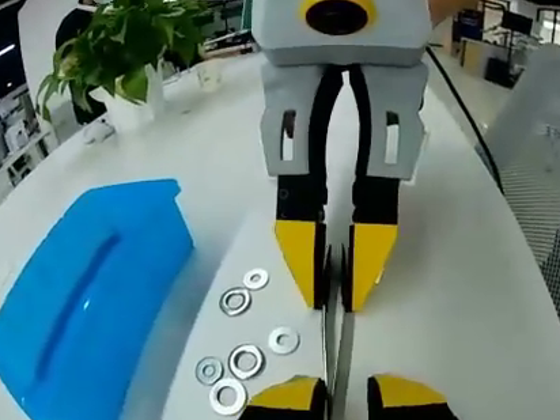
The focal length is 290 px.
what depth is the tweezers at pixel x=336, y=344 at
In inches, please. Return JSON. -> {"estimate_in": 5.0}
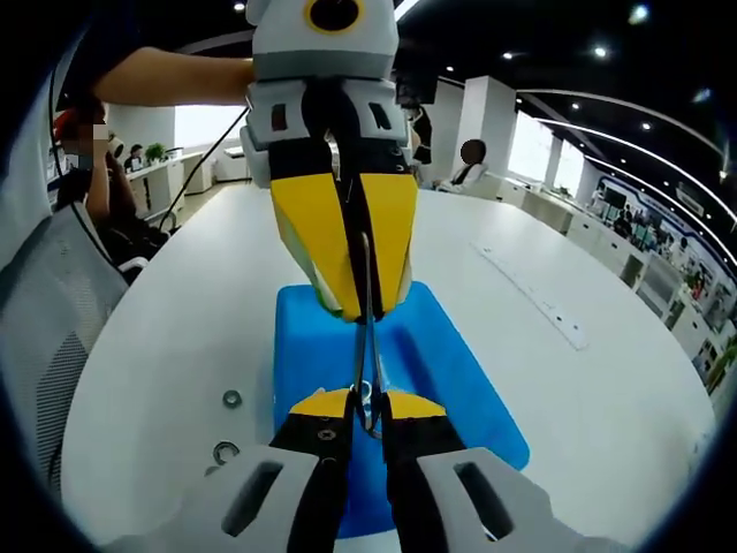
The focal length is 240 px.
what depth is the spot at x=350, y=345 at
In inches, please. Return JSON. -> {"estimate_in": 8.1}
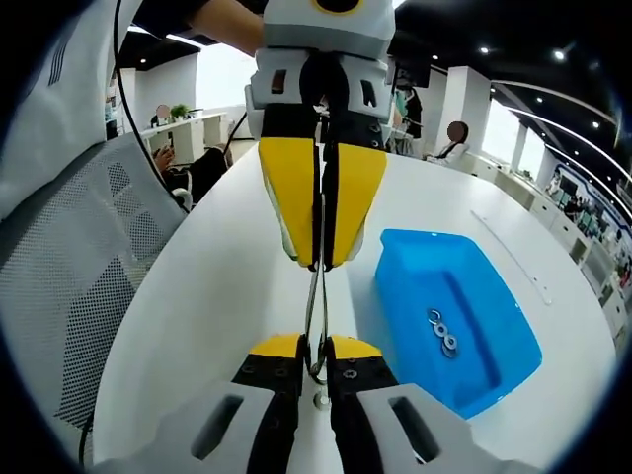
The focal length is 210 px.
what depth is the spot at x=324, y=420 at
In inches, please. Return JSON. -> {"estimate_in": 3.9}
